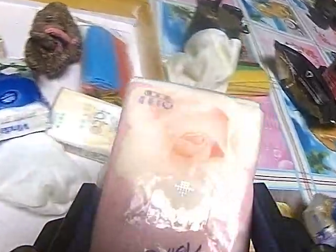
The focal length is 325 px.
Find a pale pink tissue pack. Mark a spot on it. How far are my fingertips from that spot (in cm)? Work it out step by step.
Where the fingertips would meet: at (174, 189), depth ~ 13.1 cm
Pale pink tissue pack: at (177, 188), depth ~ 10.4 cm
Forward = object depth - fingertip depth = 10.4 - 13.1 = -2.7 cm
Right of the fingertips ~ 0.1 cm
Down from the fingertips ~ -0.7 cm
Distance = sqrt(forward**2 + right**2 + down**2) = sqrt((-2.7)**2 + 0.1**2 + (-0.7)**2) = 2.8 cm
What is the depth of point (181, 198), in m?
0.103
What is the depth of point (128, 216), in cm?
10.0
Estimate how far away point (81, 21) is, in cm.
35.1
